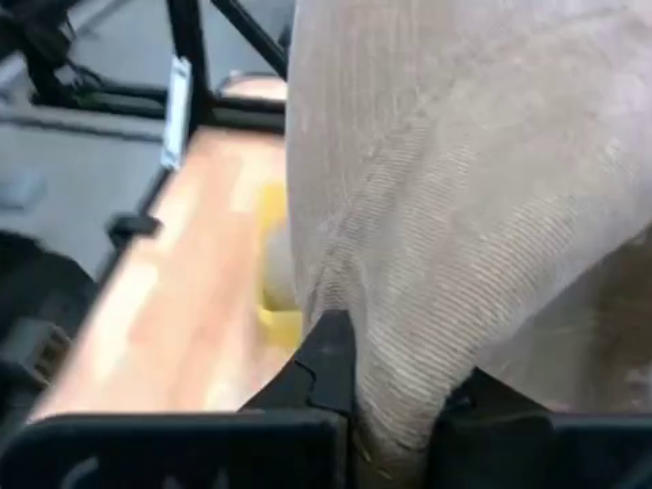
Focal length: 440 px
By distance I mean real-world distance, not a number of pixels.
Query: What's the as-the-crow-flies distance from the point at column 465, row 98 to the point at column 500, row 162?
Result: 2.0 centimetres
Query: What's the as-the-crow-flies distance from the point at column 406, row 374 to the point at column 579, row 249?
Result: 3.6 centimetres
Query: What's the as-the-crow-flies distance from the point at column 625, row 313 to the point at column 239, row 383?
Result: 33.4 centimetres
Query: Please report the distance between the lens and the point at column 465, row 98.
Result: 9.4 centimetres
